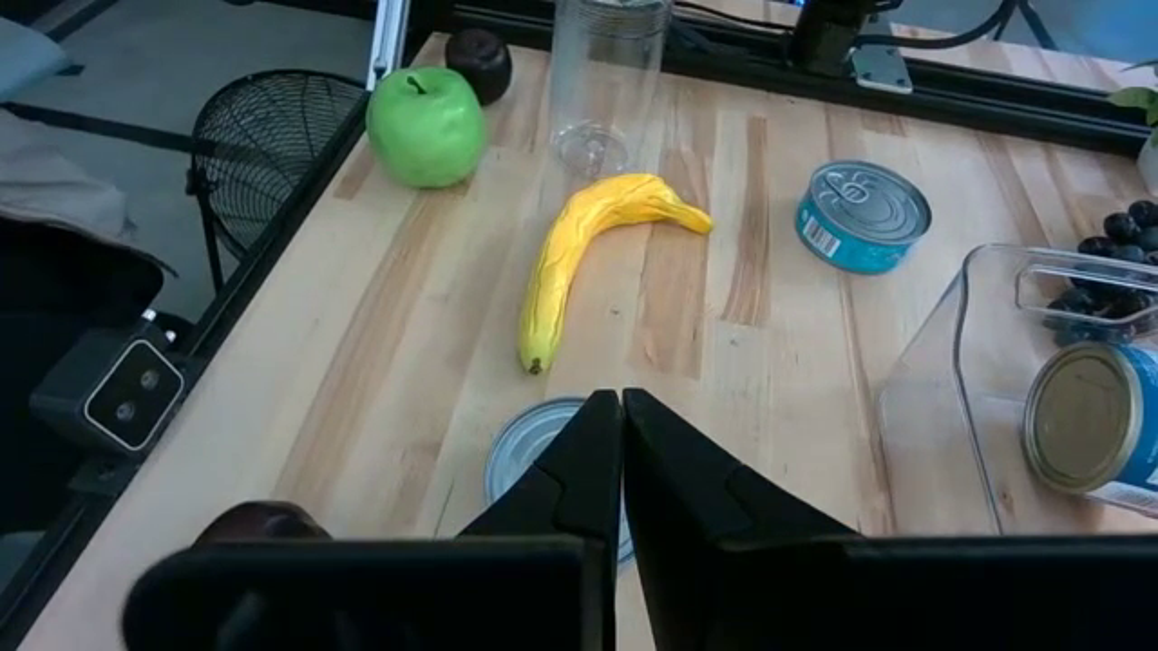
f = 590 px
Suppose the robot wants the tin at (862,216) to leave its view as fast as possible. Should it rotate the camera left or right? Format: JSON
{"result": "left"}

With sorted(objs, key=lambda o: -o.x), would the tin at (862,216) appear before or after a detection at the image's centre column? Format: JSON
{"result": "before"}

